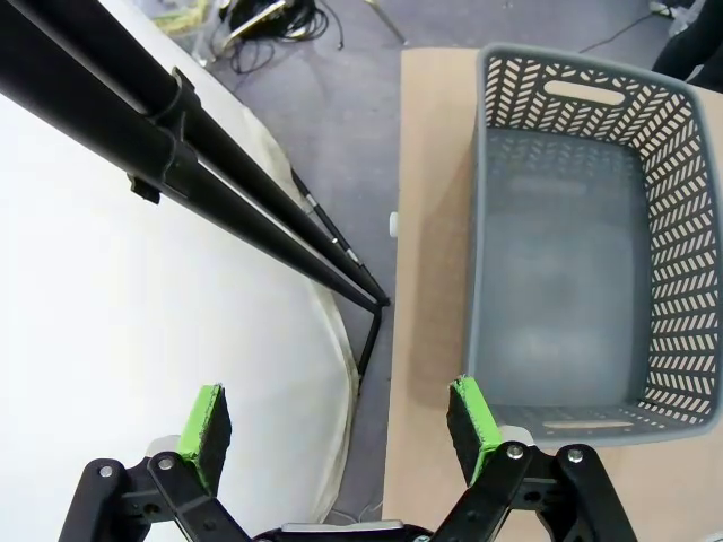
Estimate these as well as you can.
i need the depth for the spot at (299, 253)
(Unit: inches) Just the number.
Answer: 15.8
Ranking the spot at (166, 95) and the spot at (107, 148) by distance from the camera, which comes out farther?
Answer: spot at (166, 95)
Camera distance of the spot at (107, 213), in inches? Just the number.
Answer: 17.3
How far away does the spot at (348, 229) sit from the point where this was shot, in inches? Just the number.
Answer: 52.4
How far away from the viewer does the spot at (278, 82) sit, in inches? Just the number.
Answer: 57.5
Tell me the distance from the camera to the spot at (127, 455). (Unit: inches) Just the number.
Answer: 14.4
